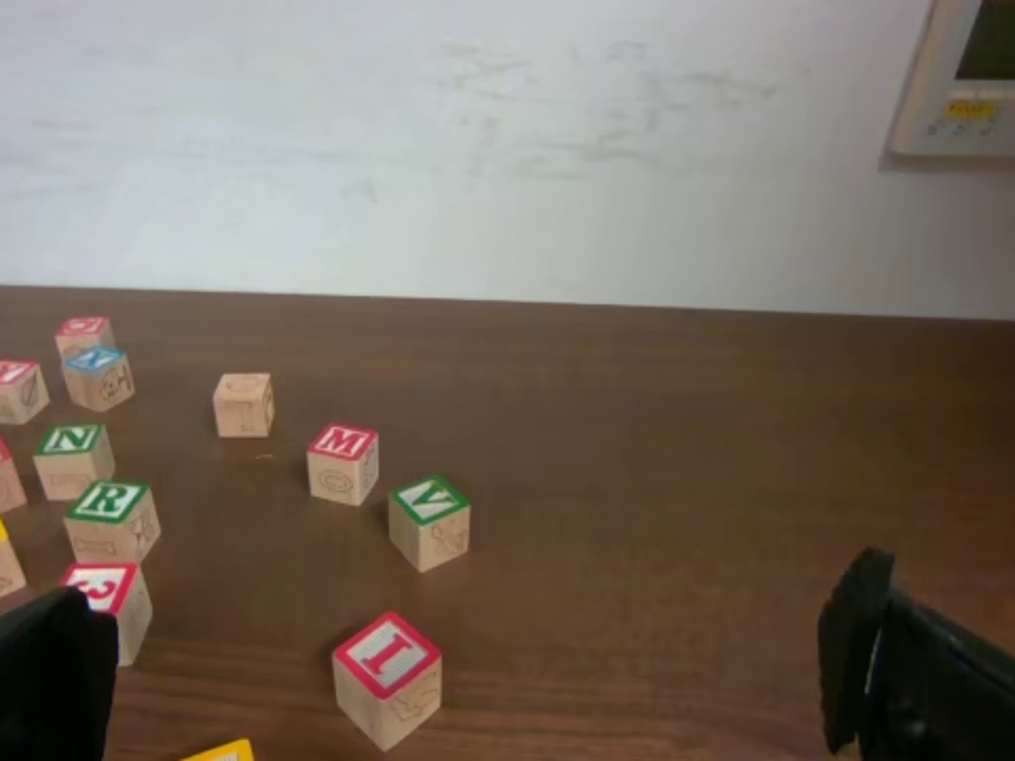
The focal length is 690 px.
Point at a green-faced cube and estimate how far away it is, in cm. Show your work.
Position in the image: (430, 508)
Edge pixels: (412, 482), (447, 559)
Apparent size = sqrt((447 - 412)**2 + (559 - 482)**2) = 85 px
Real size ~ 4.1 cm
Depth = focal length * real size / apparent size = 690 * 4.1 / 85 = 33.3 cm
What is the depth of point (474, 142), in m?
0.562
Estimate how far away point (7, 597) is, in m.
0.317
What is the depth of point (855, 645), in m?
0.083
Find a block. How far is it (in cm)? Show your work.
Position in the image: (388, 662)
Edge pixels: (348, 638), (428, 717)
Apparent size = sqrt((428 - 348)**2 + (717 - 638)**2) = 112 px
Real size ~ 4.4 cm
Depth = focal length * real size / apparent size = 690 * 4.4 / 112 = 27.1 cm
